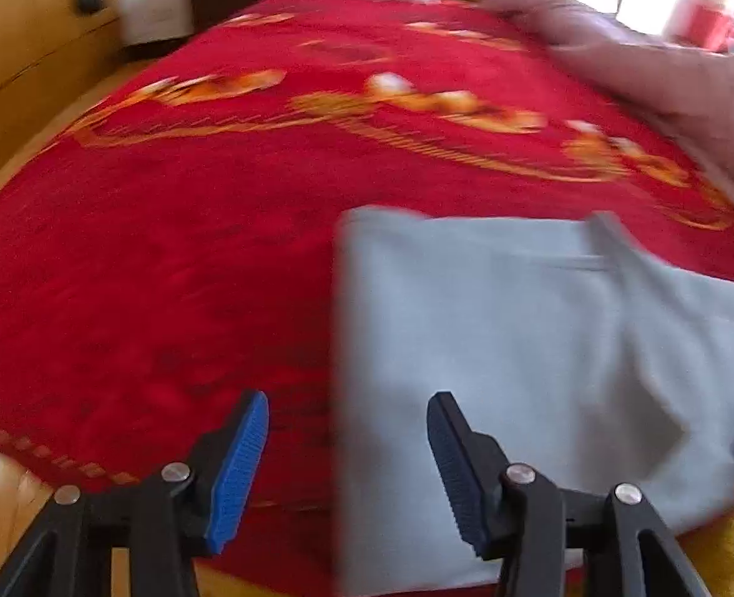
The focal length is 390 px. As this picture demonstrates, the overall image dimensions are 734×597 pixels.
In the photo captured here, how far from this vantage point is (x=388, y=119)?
340mm

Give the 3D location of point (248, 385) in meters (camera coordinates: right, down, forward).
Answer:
(-0.053, 0.039, 0.163)

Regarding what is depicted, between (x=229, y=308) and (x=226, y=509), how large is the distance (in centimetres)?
13.0

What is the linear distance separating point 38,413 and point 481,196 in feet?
1.036

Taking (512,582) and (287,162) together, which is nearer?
(512,582)

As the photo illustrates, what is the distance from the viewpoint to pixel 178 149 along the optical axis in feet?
0.898

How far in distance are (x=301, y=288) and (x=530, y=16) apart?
144.7cm

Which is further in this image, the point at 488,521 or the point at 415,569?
the point at 415,569

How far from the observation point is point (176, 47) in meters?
1.793

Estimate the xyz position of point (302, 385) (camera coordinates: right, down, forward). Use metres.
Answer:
(-0.029, 0.039, 0.166)

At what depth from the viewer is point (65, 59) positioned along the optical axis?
3.913 feet

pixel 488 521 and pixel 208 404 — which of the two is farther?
pixel 208 404

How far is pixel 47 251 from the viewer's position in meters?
0.195

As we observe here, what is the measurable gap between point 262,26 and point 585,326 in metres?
0.854

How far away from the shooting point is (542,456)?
15.3 centimetres

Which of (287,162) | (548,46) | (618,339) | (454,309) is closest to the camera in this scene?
(454,309)

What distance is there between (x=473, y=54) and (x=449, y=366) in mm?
698

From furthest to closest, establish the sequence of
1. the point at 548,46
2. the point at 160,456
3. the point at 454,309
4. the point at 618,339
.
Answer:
1. the point at 548,46
2. the point at 618,339
3. the point at 454,309
4. the point at 160,456

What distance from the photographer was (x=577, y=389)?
17.6 cm

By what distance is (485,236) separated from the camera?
20.8 centimetres

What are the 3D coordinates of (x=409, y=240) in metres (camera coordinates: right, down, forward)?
(0.021, -0.028, 0.183)

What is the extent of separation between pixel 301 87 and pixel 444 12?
105.4 centimetres

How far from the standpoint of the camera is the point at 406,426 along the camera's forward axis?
0.446ft
